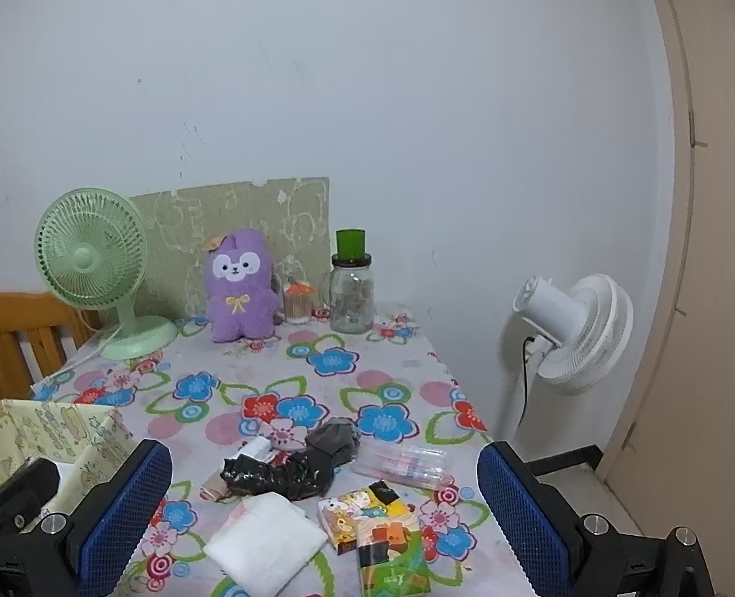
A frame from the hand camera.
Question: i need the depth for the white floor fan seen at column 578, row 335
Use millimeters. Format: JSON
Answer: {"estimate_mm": 721}

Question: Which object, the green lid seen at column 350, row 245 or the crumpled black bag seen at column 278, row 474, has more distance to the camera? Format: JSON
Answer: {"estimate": "green lid"}

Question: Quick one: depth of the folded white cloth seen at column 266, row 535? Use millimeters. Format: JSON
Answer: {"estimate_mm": 255}

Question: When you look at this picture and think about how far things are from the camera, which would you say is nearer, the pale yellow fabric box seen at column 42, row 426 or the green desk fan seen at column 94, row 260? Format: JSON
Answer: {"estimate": "pale yellow fabric box"}

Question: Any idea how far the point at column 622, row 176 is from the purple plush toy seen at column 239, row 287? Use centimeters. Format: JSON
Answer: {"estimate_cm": 104.1}

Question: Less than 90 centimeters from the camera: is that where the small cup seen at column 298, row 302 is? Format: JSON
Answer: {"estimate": true}

